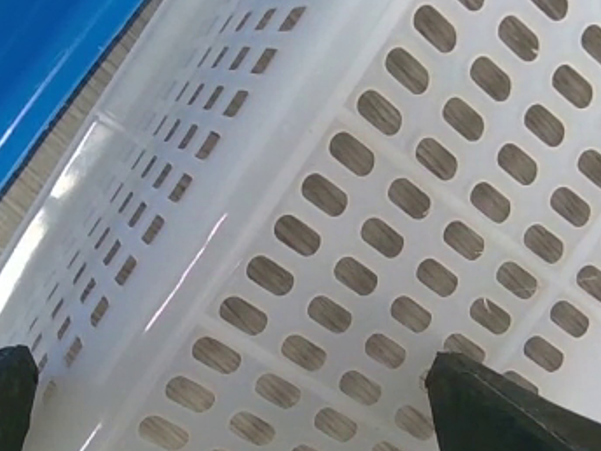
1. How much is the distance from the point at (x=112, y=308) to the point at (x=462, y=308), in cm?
6.9 cm
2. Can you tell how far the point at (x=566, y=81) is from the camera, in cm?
13.8 cm
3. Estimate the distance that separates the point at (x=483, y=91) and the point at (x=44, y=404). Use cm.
10.5 cm
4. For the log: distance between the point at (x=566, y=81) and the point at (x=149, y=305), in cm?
9.0 cm
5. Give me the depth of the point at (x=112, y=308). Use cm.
13.2 cm
